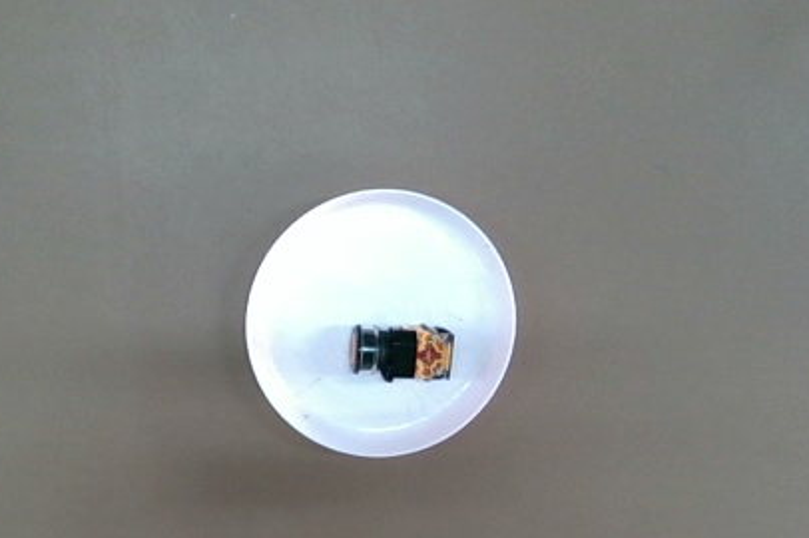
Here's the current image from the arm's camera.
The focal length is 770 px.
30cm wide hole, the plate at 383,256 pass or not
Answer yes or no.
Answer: Yes
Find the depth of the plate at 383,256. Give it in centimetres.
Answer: 53.1
